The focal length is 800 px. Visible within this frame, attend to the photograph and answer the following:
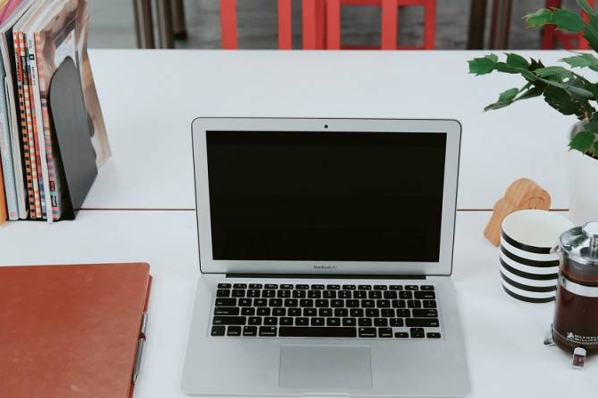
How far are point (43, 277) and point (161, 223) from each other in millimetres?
223

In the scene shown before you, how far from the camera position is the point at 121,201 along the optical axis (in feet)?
4.30

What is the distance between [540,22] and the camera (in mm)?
1027

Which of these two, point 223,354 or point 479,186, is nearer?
point 223,354

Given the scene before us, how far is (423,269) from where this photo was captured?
1080mm

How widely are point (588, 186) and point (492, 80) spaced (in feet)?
2.04

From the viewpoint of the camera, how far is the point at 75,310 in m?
1.02

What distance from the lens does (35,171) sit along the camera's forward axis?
1.22 meters

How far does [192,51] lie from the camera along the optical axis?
1.84m

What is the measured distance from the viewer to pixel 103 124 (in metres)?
1.40

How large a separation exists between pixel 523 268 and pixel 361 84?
732mm

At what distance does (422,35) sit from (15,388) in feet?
11.5

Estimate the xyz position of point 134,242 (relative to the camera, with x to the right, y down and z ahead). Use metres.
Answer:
(-0.25, 0.07, 1.20)

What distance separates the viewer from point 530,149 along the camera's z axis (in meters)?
1.43

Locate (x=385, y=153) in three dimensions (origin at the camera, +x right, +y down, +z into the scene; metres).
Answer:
(0.11, -0.06, 1.05)

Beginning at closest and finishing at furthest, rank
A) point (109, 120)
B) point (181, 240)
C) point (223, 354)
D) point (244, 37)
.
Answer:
point (223, 354), point (181, 240), point (109, 120), point (244, 37)

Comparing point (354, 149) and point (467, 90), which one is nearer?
point (354, 149)

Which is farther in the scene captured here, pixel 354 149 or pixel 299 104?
pixel 299 104

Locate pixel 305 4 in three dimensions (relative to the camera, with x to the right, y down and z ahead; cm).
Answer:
(1, -44, 184)

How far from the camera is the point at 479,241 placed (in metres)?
1.20

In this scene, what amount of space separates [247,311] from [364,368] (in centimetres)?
18

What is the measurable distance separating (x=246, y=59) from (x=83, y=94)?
527 millimetres

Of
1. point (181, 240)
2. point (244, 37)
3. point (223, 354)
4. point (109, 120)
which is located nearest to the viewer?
point (223, 354)
